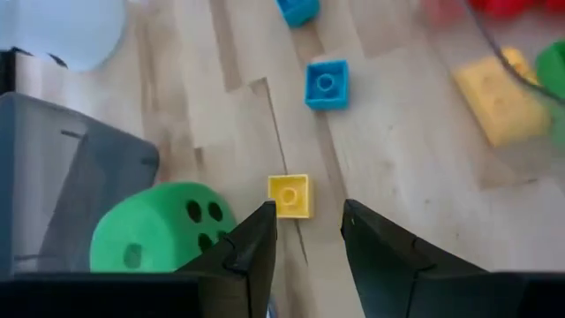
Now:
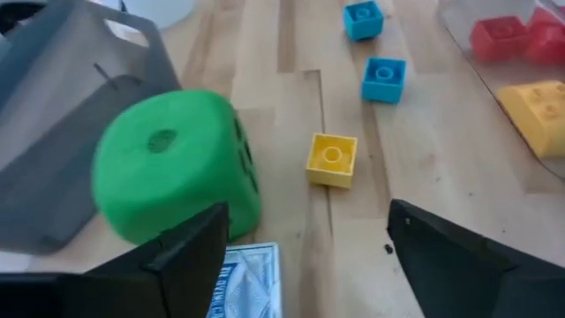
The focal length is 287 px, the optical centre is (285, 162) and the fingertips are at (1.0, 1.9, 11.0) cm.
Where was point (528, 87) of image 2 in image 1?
[478, 72]
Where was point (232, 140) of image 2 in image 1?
[190, 230]
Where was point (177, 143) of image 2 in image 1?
[146, 258]
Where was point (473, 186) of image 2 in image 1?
[430, 192]
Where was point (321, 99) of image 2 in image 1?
[273, 114]
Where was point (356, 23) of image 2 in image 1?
[289, 12]
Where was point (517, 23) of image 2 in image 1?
out of view
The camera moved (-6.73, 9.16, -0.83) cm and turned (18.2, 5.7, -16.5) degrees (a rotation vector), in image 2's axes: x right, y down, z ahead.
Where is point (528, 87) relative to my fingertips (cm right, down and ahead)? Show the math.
Match in image 1: (478, 72)
Lens distortion: small
Corrected for the turn = (478, 72) rotated by (-18.2, -5.7, 16.5) degrees = (440, 217)
Shift in y = 217 − 87 = 130 px
Pixels from centre = 217 − 162 = 55 px
Depth = (focal length × move down − pixels from centre × move ahead) ÷ shift = (287 × 9.16 − 55 × (-0.83)) ÷ 130 = (2628.92 − (-45.65)) ÷ 130 = 2674.57 ÷ 130 = 20.6 cm
Right of the camera ≈ 17.7 cm
Down from the camera ≈ -5.5 cm
From the fingertips = (right, down, depth) − fingertips = (17.7, -5.5, 20.6) − (1.0, 1.9, 11.0) = (16.7, -7.4, 9.6) cm
Would the fingertips close on that exact spot? no
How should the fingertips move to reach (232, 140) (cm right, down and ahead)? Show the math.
Match in image 1: (190, 230)
Lens distortion: small
Corrected for the turn = (190, 230) rotated by (-18.2, -5.7, 16.5) degrees = (110, 301)
Shift in y = 301 − 140 = 161 px
Pixels from centre = 301 − 162 = 139 px
Depth = (focal length × move down − pixels from centre × move ahead) ÷ shift = (287 × 9.16 − 139 × (-0.83)) ÷ 161 = (2628.92 − (-115.37)) ÷ 161 = 2744.29 ÷ 161 = 17.0 cm
Right of the camera = (x − centre x) × depth ÷ focal length = (232 − 285) × 17.0 ÷ 287 = -3.1 cm
Down from the camera = (y − centre y) × depth ÷ focal length = (140 − 162) × 17.0 ÷ 287 = -1.3 cm
From the fingertips = (right, down, depth) − fingertips = (-3.1, -1.3, 17.0) − (1.0, 1.9, 11.0) = (-4.1, -3.2, 6.0) cm
Would the fingertips close on that exact spot? no
